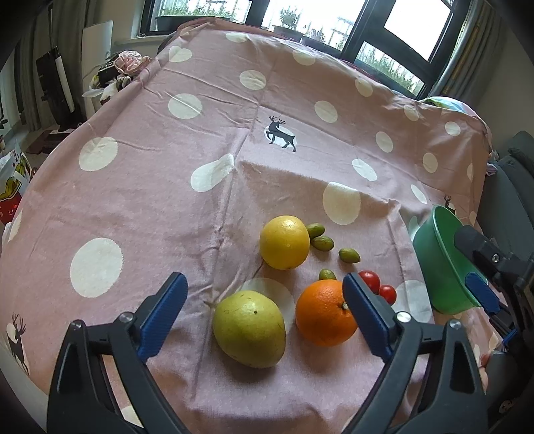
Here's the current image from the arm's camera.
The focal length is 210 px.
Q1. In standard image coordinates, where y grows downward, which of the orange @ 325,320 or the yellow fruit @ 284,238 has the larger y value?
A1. the orange

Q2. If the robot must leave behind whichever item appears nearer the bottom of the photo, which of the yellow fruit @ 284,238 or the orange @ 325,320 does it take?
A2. the yellow fruit

